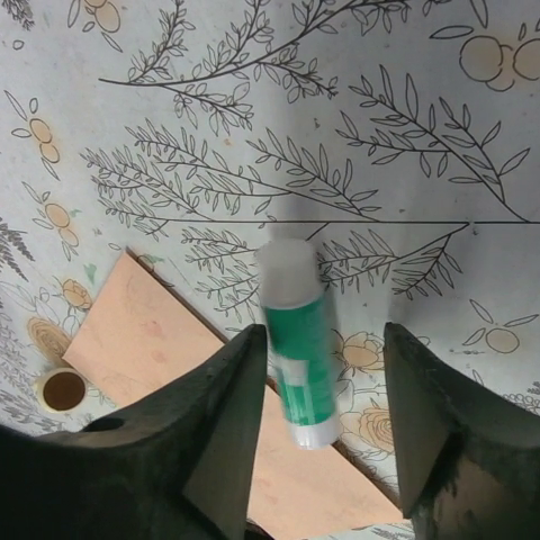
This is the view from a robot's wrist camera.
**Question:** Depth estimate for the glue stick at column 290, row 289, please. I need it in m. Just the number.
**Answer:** 0.144

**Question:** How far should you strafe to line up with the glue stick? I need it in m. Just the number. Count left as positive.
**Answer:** +0.010

